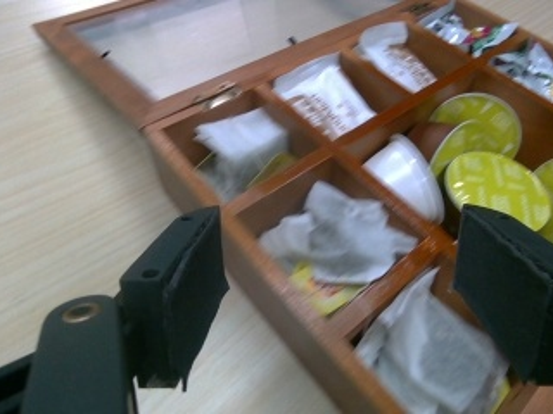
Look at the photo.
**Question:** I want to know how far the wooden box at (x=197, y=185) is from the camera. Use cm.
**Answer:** 16.4

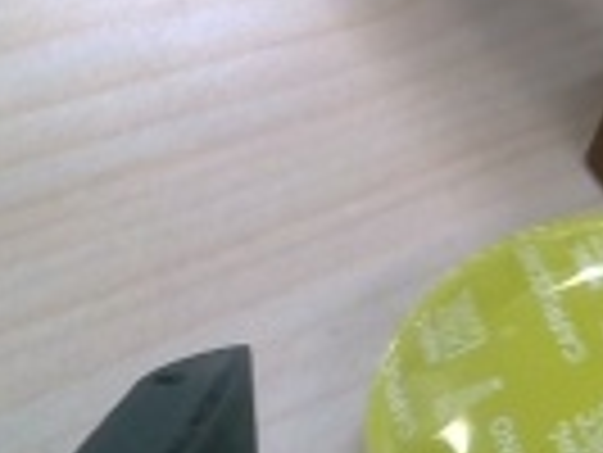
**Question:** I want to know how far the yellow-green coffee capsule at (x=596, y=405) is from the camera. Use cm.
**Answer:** 8.5

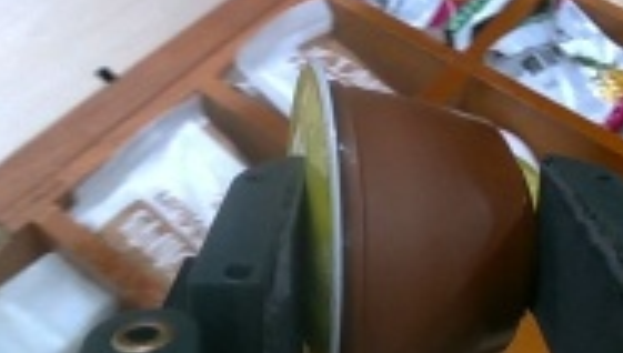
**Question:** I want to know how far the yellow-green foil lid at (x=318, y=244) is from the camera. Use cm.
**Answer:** 9.2

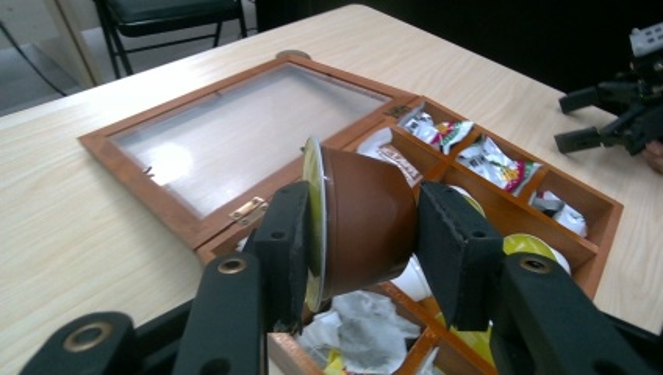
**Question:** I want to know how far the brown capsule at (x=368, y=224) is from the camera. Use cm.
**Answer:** 9.1

